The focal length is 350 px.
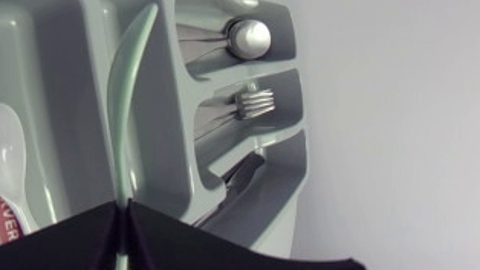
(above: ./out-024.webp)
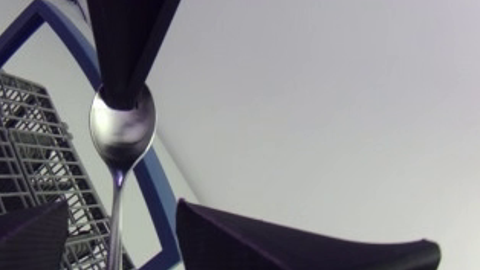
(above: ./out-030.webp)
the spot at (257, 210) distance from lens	29 inches
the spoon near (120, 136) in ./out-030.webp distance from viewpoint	6 inches
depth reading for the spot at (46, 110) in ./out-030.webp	11 inches
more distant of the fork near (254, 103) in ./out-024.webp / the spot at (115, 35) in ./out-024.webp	the fork near (254, 103) in ./out-024.webp
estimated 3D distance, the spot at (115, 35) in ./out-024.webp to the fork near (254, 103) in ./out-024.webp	8 inches
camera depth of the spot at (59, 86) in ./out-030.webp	22 inches
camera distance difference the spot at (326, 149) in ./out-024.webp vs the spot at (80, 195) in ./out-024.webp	19 inches
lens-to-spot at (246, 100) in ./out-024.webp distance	14 inches
